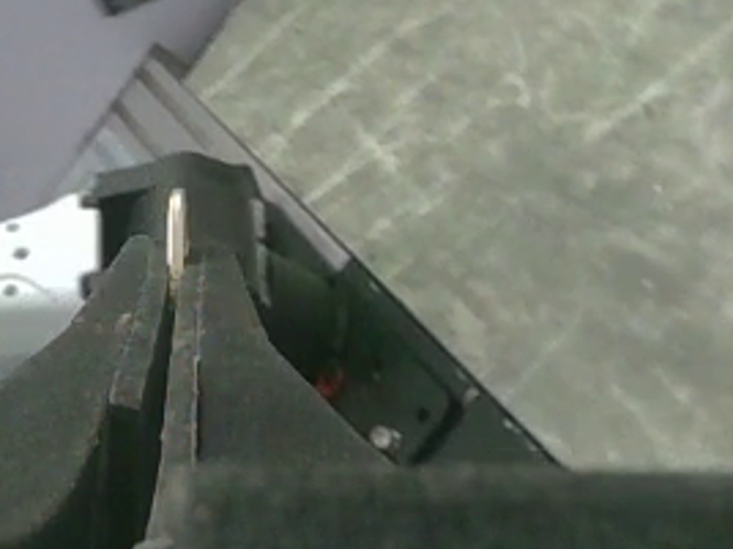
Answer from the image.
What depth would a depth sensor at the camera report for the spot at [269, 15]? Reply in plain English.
Somewhere near 76.9 centimetres.
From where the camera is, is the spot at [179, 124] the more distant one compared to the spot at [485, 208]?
yes
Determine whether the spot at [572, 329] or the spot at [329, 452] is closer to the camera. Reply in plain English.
It's the spot at [329, 452].
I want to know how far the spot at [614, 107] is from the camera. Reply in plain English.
It's roughly 57.2 centimetres from the lens.
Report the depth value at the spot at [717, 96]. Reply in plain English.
Roughly 53.8 centimetres.
